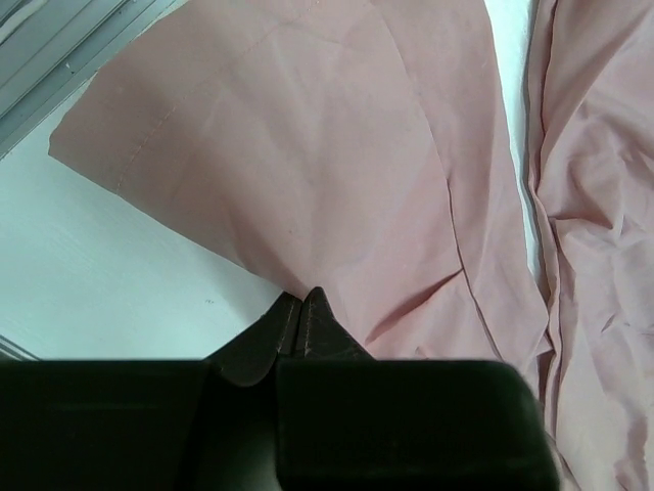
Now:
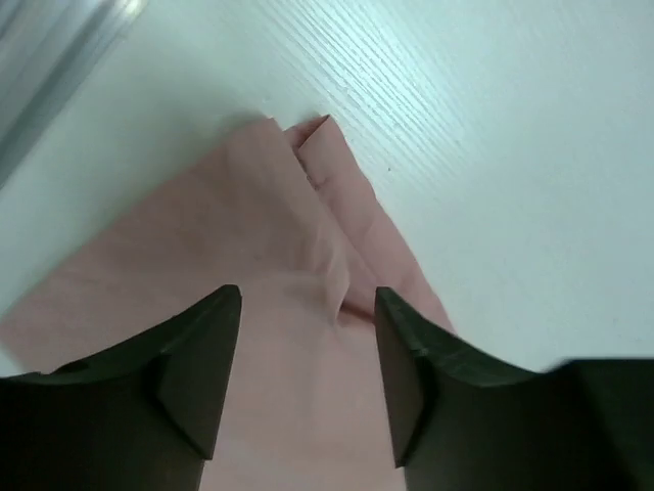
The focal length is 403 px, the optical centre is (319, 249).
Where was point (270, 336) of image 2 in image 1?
[423, 186]
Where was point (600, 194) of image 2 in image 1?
out of view
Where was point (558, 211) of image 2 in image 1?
out of view
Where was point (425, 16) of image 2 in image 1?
out of view
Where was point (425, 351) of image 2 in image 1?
on the gripper
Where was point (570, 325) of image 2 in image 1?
out of view
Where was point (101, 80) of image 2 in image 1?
out of view
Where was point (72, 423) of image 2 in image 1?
on the gripper
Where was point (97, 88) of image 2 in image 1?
out of view
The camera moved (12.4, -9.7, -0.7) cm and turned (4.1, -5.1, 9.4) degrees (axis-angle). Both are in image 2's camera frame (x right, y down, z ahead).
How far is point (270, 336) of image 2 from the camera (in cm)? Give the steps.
Match in image 1: (423, 186)
Lens distortion: small
Without the rotation = (423, 186) rotated by (-4.1, 5.1, -9.4) degrees = (451, 195)
Shift in x = 451 - 270 = 181 px
Pixels from centre = 451 - 319 = 132 px
Depth = (focal length * move right - pixels from centre * move ahead) / shift = (403 * 12.4 - 132 * (-0.7)) / 181 = (4997.2 - (-92.4)) / 181 = 5089.6 / 181 = 28.1 cm
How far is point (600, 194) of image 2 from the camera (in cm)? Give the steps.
Match in image 1: out of view, so can't triangulate
Depth: about 27.2 cm
